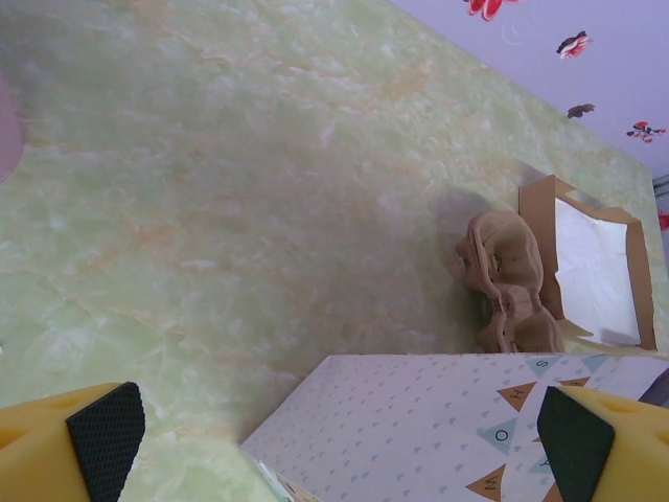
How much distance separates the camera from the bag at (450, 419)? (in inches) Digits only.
7.8
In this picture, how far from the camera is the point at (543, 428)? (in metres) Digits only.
0.093
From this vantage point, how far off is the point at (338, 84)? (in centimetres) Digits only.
48.2
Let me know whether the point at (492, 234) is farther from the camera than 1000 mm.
no
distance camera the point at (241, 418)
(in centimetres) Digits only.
33.6
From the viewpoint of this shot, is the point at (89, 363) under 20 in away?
yes
